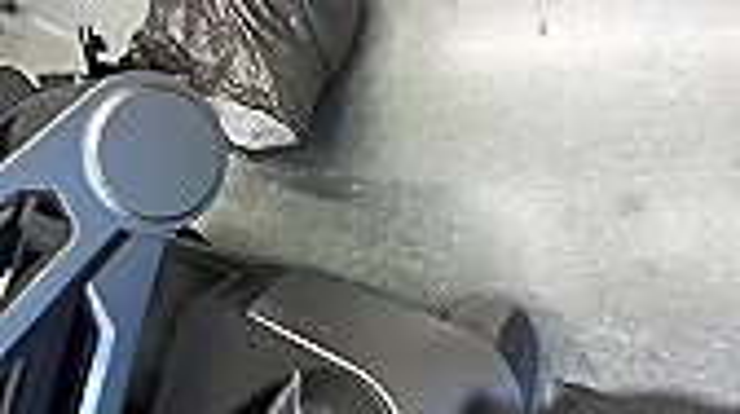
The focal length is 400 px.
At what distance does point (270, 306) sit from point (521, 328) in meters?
0.222

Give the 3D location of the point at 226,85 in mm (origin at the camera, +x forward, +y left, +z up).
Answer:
(488, 174, 149)

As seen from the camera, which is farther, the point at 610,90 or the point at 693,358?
the point at 610,90

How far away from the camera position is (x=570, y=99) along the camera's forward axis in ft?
1.412

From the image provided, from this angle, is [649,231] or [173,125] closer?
[173,125]

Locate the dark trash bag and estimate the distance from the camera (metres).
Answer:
(253,46), 0.468 metres

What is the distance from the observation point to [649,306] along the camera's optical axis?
369 mm

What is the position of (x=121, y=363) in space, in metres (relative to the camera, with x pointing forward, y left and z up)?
(0.299, 0.187, -0.118)

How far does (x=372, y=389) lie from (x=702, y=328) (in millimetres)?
316

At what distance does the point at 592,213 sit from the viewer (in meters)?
0.405

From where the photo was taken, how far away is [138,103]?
28.3 centimetres

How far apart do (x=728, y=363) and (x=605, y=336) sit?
90mm

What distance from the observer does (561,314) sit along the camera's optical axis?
16.08 inches

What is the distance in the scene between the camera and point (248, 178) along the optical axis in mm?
718

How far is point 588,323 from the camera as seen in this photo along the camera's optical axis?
394mm

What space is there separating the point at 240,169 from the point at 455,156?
422mm

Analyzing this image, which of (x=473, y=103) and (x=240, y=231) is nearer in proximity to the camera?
(x=473, y=103)

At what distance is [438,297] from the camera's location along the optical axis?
19.20 inches
